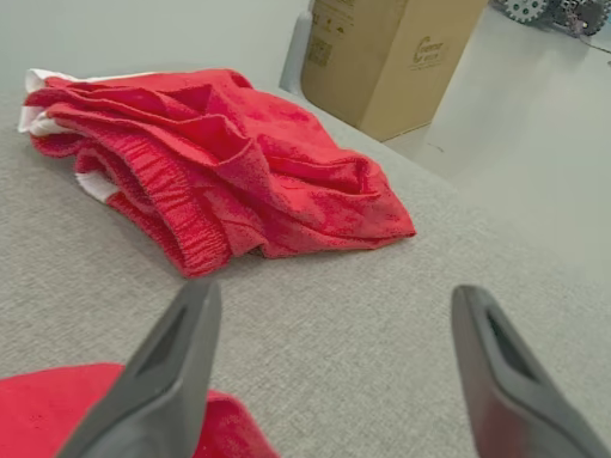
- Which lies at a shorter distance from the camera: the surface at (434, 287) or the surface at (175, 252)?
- Going with the surface at (175, 252).
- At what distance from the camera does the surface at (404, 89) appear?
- Roughly 102.0 cm from the viewpoint.
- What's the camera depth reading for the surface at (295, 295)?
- That's 24.0 cm.
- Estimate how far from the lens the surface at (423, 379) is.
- It's about 22.8 cm away.
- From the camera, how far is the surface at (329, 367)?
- Its depth is about 21.6 cm.
